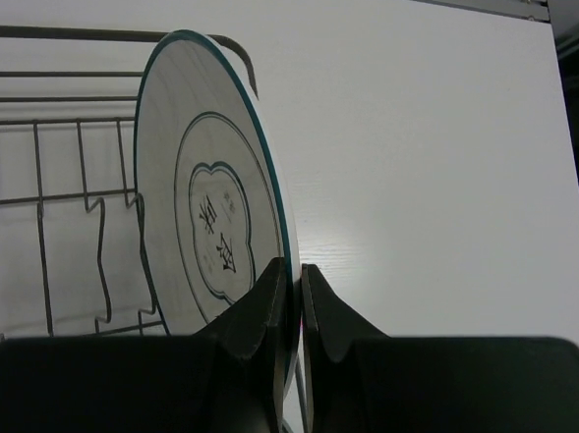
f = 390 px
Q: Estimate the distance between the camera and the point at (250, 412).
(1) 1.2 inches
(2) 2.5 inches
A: (2) 2.5 inches
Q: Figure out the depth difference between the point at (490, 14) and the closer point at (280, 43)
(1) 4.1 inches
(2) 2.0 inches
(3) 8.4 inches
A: (1) 4.1 inches
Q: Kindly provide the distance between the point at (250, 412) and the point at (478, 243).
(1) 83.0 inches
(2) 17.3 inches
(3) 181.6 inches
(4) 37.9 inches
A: (2) 17.3 inches
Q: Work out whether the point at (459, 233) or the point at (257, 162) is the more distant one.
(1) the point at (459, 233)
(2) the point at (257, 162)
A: (1) the point at (459, 233)
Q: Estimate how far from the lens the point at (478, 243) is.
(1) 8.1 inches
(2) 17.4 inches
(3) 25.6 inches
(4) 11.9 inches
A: (2) 17.4 inches
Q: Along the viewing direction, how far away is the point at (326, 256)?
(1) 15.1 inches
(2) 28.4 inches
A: (1) 15.1 inches
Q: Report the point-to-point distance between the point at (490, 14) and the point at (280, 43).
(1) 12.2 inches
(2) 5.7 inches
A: (1) 12.2 inches
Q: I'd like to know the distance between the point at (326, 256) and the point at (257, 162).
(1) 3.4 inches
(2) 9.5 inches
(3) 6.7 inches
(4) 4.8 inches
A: (2) 9.5 inches
